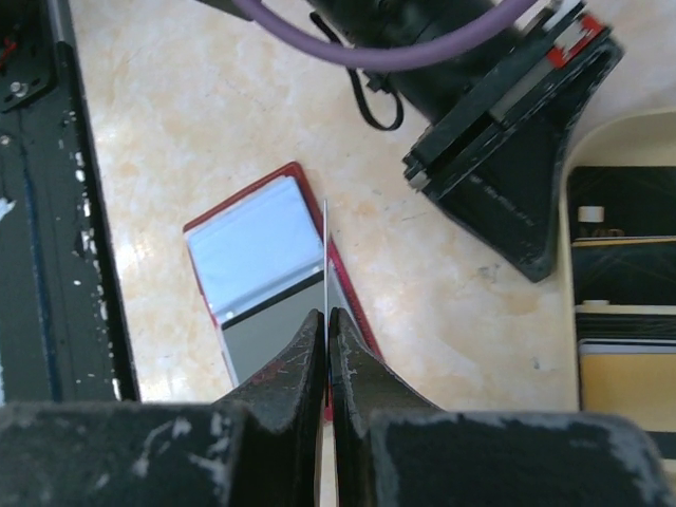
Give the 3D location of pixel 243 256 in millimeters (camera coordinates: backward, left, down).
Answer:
(-318, 65, 2)

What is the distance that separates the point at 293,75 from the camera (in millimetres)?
341

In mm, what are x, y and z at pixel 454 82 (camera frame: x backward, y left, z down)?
(-195, -50, -73)

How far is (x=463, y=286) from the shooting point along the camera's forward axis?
10.79 inches

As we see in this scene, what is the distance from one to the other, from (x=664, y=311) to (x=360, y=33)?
0.20 metres

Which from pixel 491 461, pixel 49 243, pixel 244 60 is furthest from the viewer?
pixel 49 243

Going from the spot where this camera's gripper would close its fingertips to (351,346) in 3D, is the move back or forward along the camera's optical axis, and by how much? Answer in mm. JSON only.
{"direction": "back", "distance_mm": 41}

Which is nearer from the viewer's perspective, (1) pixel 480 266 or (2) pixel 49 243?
(1) pixel 480 266

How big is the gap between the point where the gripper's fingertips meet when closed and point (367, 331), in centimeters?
14.4

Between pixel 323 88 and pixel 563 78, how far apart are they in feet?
0.62

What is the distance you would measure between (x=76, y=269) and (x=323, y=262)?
22.7cm

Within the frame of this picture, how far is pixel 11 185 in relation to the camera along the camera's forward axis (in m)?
0.42

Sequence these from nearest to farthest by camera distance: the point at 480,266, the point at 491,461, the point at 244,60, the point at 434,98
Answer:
1. the point at 491,461
2. the point at 434,98
3. the point at 480,266
4. the point at 244,60

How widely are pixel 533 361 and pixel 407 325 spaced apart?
75 mm

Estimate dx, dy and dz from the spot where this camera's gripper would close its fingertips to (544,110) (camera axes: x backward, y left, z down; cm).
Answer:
(-4.9, -9.3, -8.4)

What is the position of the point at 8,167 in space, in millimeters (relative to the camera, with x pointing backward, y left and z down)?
(-425, 307, -80)

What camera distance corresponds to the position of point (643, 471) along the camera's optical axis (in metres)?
0.03

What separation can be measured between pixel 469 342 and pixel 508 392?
34mm

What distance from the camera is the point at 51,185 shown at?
0.41 m

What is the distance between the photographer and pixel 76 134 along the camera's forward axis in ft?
1.34

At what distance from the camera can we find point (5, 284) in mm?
401

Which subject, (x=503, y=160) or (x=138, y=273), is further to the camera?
(x=138, y=273)

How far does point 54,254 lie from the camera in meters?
0.39

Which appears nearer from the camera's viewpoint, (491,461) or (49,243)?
(491,461)

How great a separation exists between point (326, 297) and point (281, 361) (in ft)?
0.61

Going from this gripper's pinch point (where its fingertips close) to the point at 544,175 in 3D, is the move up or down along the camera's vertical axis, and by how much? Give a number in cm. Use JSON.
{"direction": "up", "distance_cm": 5.8}

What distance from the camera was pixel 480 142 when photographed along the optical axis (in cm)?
20.2
